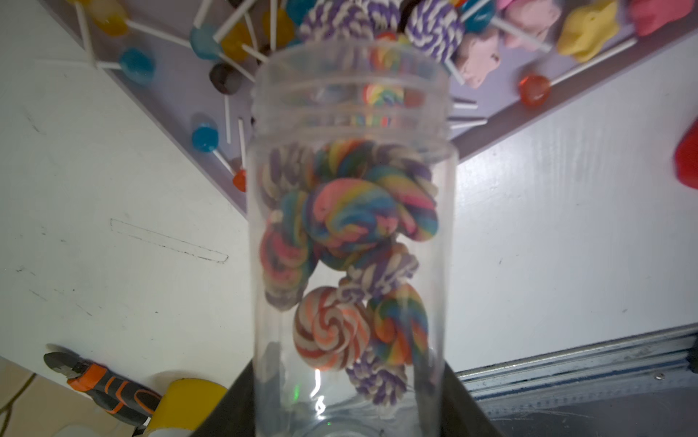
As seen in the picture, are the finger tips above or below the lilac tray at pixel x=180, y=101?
below
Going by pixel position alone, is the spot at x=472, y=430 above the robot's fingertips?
no
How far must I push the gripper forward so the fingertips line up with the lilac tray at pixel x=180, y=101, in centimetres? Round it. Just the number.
9
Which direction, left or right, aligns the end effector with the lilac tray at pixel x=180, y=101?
left
